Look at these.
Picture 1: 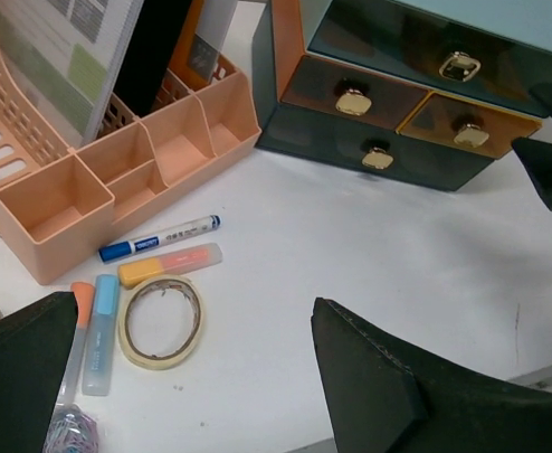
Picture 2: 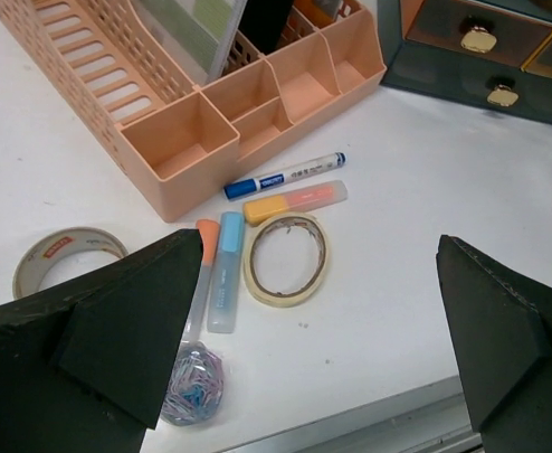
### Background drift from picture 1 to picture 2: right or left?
right

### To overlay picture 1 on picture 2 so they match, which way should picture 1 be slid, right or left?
right

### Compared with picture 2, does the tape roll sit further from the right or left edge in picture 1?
right

